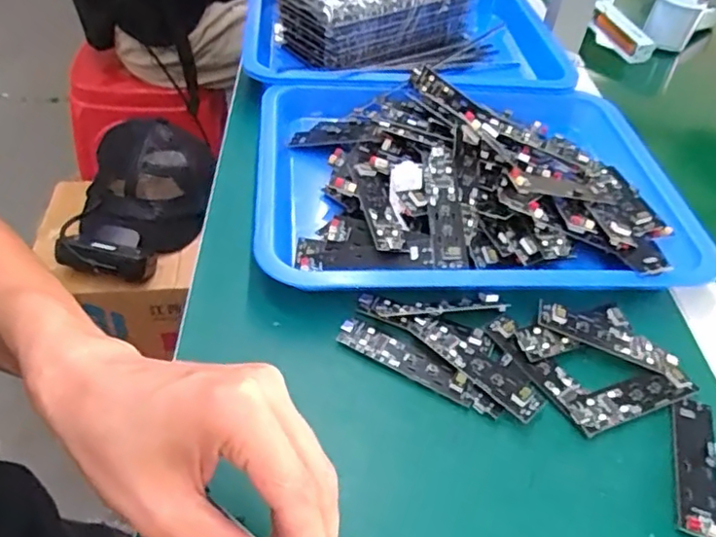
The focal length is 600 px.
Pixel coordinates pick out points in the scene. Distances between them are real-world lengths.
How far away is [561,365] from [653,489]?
8.5cm

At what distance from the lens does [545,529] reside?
0.315 meters

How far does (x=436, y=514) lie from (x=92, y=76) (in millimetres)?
1149

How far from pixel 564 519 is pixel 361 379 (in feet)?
0.443

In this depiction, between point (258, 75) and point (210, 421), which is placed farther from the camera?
point (258, 75)

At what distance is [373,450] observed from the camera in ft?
1.082

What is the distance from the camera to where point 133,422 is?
0.228 metres

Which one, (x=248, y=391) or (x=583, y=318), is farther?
(x=583, y=318)

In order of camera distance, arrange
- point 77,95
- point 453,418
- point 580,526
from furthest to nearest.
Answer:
point 77,95 > point 453,418 > point 580,526

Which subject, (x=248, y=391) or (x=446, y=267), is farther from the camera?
(x=446, y=267)

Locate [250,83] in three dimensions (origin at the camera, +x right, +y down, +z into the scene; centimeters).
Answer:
(-10.3, -17.7, 57.4)

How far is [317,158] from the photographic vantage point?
1.726 ft

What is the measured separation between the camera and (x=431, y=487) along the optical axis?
1.054ft

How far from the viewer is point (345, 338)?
38.5 cm

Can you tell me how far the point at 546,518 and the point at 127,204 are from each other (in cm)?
58.9

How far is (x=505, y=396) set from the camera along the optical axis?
355mm

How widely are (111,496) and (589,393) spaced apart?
0.275 metres

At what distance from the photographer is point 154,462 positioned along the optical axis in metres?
0.227

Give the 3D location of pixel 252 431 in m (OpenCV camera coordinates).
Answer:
(-0.039, 0.060, 0.219)

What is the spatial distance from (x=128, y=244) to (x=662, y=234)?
55.6cm

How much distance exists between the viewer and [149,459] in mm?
227

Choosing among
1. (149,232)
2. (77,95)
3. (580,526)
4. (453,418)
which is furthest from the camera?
(77,95)

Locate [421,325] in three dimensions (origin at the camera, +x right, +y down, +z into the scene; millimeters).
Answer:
(41, 37, 389)
